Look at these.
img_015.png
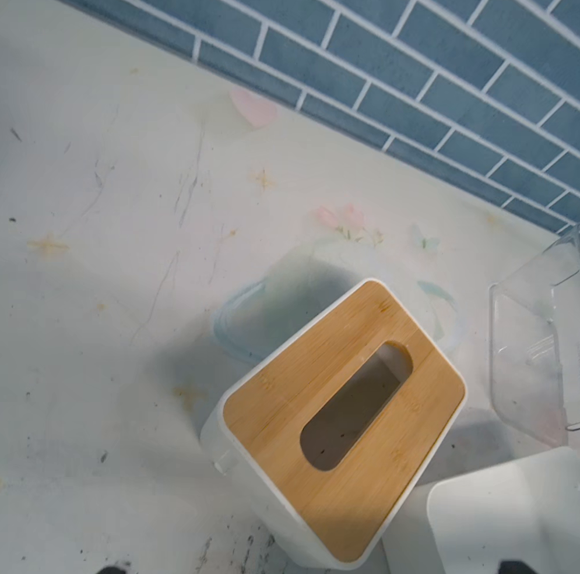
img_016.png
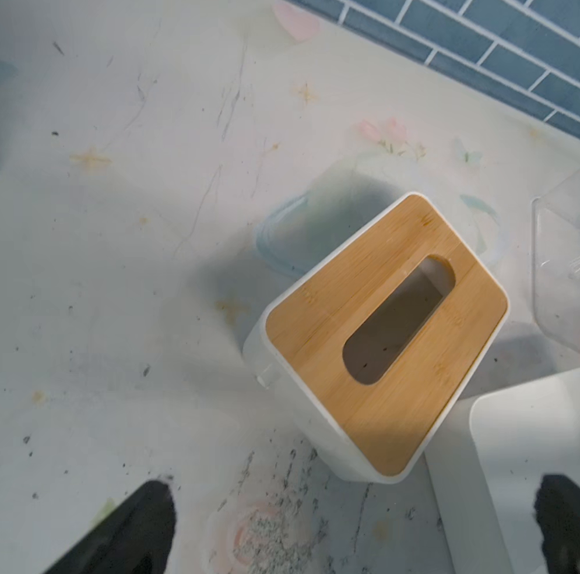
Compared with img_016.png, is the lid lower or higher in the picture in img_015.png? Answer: lower
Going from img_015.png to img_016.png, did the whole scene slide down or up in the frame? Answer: up
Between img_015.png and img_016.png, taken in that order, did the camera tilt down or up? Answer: down
